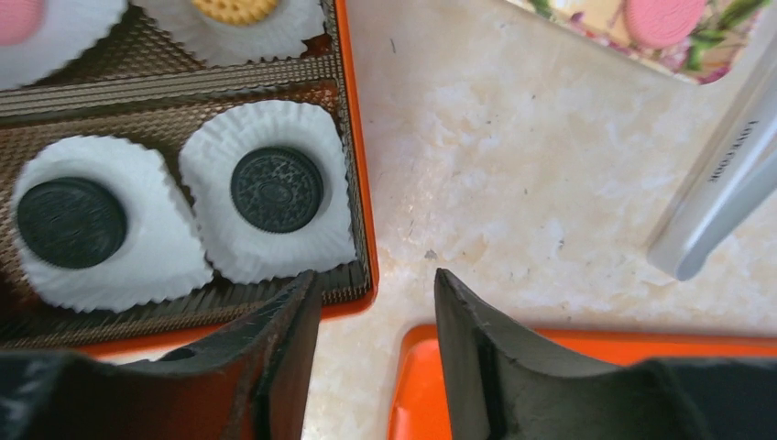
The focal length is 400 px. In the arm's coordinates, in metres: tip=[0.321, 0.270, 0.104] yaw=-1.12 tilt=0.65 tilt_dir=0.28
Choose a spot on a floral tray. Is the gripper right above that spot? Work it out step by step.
Floral tray: pixel (697, 60)
Going straight down, the gripper lands at: (363, 230)
Error right in the image ≈ 0.190 m
Error up in the image ≈ 0.095 m
Image right, in the arm's axes = (cos(yaw), sin(yaw)) = (cos(-1.12), sin(-1.12)) = (0.436, -0.900)
Image up, in the arm's axes = (-sin(yaw), cos(yaw)) = (0.900, 0.436)
Move = error right × image right + error up × image up = 0.190 × (0.436, -0.900) + 0.095 × (0.900, 0.436) = (0.168, -0.130) m
Goal = tip + move = (0.321, 0.270) + (0.168, -0.130) = (0.489, 0.140) m
Distance to move = √(0.168² + (-0.130)²) = 0.212 m
Lined up (within 0.02 m)? 0.212 ≥ 0.02, so no
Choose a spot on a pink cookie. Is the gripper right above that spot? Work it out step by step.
Pink cookie: pixel (662, 20)
Going straight down, the gripper lands at: (363, 230)
Error right in the image ≈ 0.161 m
Error up in the image ≈ 0.113 m
Image right, in the arm's axes = (cos(yaw), sin(yaw)) = (cos(-1.12), sin(-1.12)) = (0.436, -0.900)
Image up, in the arm's axes = (-sin(yaw), cos(yaw)) = (0.900, 0.436)
Move = error right × image right + error up × image up = 0.161 × (0.436, -0.900) + 0.113 × (0.900, 0.436) = (0.172, -0.096) m
Goal = tip + move = (0.321, 0.270) + (0.172, -0.096) = (0.493, 0.174) m
Distance to move = √(0.172² + (-0.096)²) = 0.197 m
Lined up (within 0.02 m)? 0.197 ≥ 0.02, so no
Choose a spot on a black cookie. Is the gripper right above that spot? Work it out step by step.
Black cookie: pixel (71, 215)
Going straight down, the gripper lands at: (363, 230)
Error right in the image ≈ -0.146 m
Error up in the image ≈ 0.012 m
Image right, in the arm's axes = (cos(yaw), sin(yaw)) = (cos(-1.12), sin(-1.12)) = (0.436, -0.900)
Image up, in the arm's axes = (-sin(yaw), cos(yaw)) = (0.900, 0.436)
Move = error right × image right + error up × image up = -0.146 × (0.436, -0.900) + 0.012 × (0.900, 0.436) = (-0.053, 0.137) m
Goal = tip + move = (0.321, 0.270) + (-0.053, 0.137) = (0.268, 0.407) m
Distance to move = √((-0.053)² + 0.137²) = 0.147 m
Lined up (within 0.02 m)? 0.147 ≥ 0.02, so no
